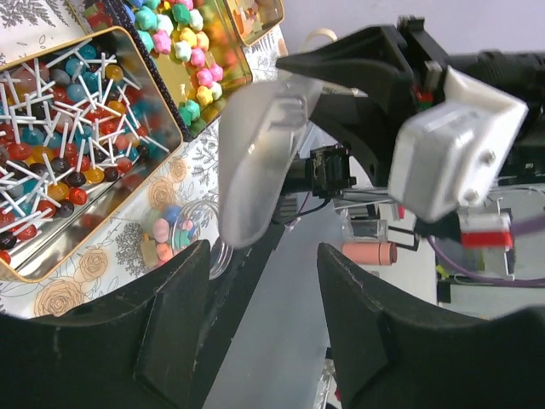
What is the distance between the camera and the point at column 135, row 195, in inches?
around 13 in
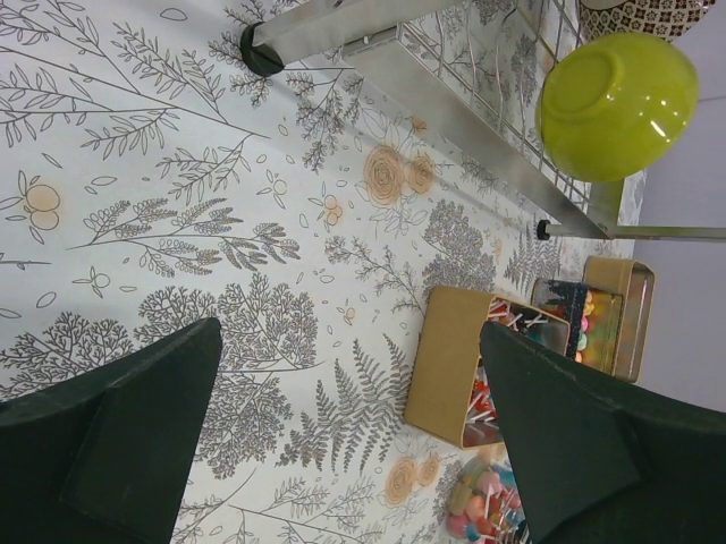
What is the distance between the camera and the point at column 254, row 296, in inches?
around 9 in
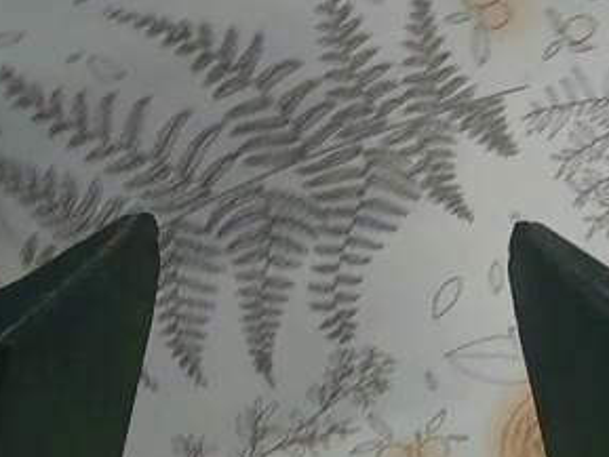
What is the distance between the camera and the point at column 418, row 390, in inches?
around 9 in
